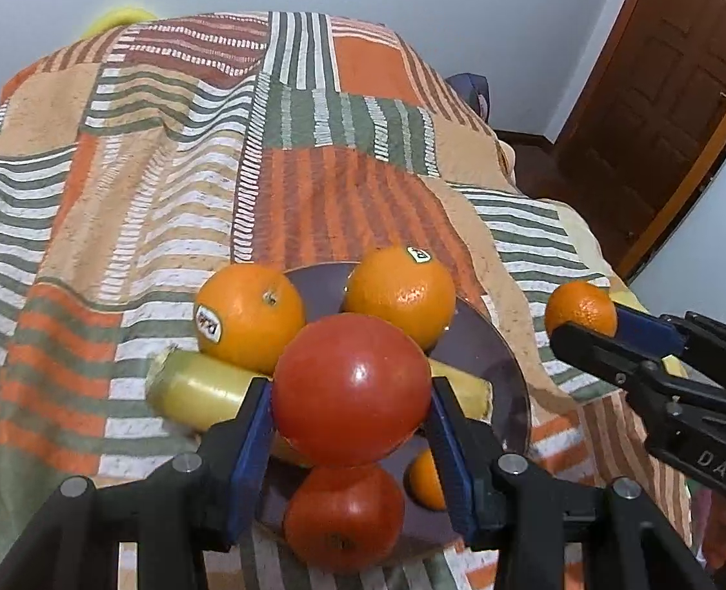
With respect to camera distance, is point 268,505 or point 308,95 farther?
point 308,95

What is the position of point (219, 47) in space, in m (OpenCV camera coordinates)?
(-0.182, -0.317, 0.413)

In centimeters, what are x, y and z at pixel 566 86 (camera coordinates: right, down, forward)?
(112.1, -112.8, 174.9)

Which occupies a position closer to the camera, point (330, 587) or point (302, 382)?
point (302, 382)

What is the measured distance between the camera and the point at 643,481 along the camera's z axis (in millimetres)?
217

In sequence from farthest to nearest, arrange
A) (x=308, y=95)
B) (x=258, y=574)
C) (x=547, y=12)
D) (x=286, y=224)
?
1. (x=547, y=12)
2. (x=308, y=95)
3. (x=286, y=224)
4. (x=258, y=574)

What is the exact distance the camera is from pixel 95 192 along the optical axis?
252 millimetres

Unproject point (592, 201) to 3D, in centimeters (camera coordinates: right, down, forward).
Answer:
(122.7, -49.0, 182.8)

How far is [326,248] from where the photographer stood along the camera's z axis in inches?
11.43

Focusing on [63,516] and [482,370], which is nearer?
[63,516]

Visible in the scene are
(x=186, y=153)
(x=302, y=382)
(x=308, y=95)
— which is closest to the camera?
(x=302, y=382)

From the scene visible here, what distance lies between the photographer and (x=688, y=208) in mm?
912

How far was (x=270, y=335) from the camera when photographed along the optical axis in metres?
0.188

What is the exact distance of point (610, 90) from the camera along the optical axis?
1540 millimetres

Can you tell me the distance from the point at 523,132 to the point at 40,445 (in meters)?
2.291

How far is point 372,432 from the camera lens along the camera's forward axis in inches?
3.70

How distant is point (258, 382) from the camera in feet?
0.352

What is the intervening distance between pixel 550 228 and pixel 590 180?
1.827m

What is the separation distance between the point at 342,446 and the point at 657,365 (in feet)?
0.395

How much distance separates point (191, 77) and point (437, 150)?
29.6 centimetres

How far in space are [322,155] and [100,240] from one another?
205 mm

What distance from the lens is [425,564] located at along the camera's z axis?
0.541 feet

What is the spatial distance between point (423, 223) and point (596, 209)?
193.8 cm
